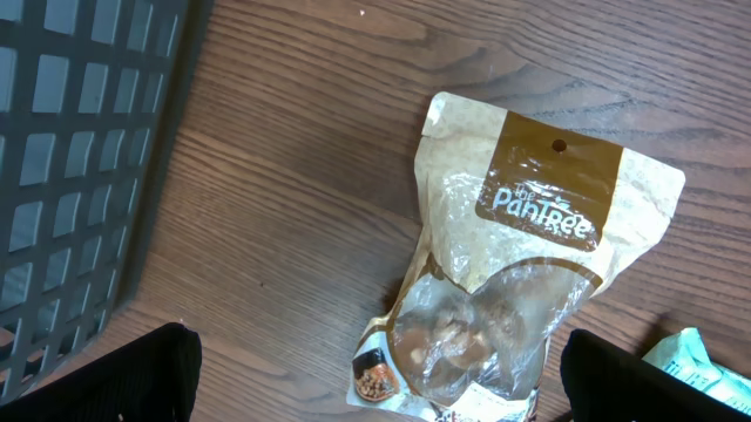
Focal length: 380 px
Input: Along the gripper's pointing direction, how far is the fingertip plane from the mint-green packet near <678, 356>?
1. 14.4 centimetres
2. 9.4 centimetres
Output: 2
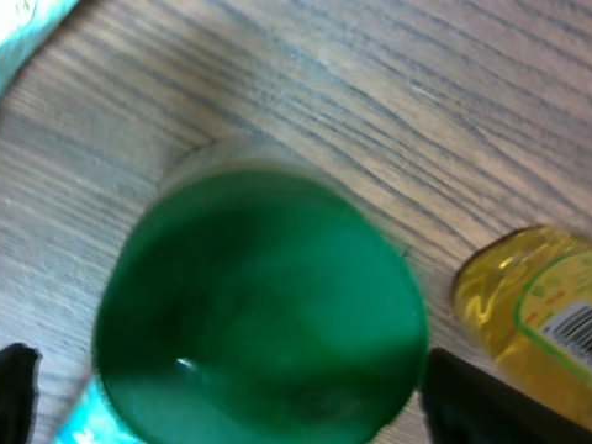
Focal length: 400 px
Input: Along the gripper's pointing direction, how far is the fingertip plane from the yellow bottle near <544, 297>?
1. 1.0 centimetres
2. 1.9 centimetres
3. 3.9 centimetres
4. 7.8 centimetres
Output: 3
